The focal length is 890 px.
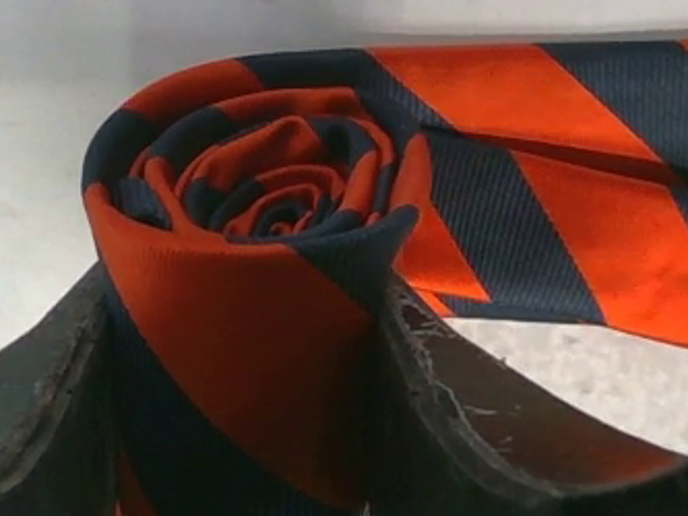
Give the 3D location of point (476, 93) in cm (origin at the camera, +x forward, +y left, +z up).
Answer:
(17.9, -2.6, 3.3)

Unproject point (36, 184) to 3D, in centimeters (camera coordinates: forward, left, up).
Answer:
(18.7, 6.7, 1.6)

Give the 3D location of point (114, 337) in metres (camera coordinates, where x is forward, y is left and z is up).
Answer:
(0.113, 0.029, -0.010)

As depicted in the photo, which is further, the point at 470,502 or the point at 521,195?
the point at 521,195

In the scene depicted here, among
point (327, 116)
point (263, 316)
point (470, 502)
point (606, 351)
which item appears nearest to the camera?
point (470, 502)

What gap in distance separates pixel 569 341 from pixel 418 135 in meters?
0.070

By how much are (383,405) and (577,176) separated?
0.298 feet

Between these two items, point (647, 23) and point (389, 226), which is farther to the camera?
point (647, 23)

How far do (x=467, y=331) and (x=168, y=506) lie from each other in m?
0.105

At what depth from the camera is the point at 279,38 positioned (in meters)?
0.178

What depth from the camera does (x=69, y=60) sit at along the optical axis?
0.177m

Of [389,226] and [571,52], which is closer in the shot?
[389,226]

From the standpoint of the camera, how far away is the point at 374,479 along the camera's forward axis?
0.122 metres

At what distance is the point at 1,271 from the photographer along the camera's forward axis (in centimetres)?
19.5

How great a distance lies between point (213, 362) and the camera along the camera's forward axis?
0.361ft

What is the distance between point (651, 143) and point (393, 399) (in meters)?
0.106

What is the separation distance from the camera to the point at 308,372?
0.374 feet

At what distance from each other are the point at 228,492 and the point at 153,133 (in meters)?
0.059

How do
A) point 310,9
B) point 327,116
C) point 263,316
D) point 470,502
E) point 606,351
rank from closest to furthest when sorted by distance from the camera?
point 470,502
point 263,316
point 327,116
point 310,9
point 606,351

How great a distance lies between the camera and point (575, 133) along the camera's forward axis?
0.601ft

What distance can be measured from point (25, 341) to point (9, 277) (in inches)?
4.02

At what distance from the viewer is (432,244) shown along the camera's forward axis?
0.186 metres

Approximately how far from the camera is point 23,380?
0.295ft
